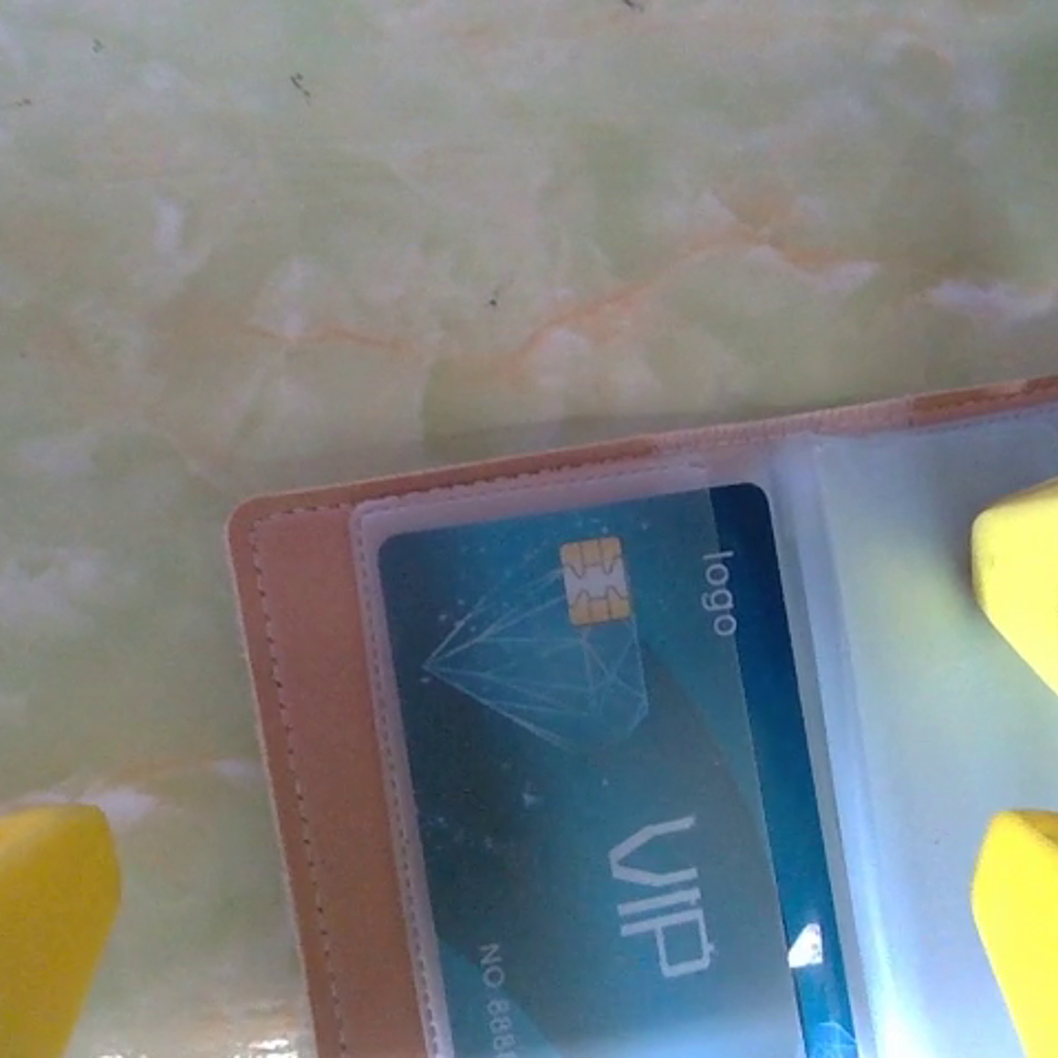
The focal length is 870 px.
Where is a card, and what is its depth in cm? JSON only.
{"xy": [600, 717], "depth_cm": 11.8}
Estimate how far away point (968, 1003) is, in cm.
12.5
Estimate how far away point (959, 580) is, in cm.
12.8
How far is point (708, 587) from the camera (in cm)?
12.1
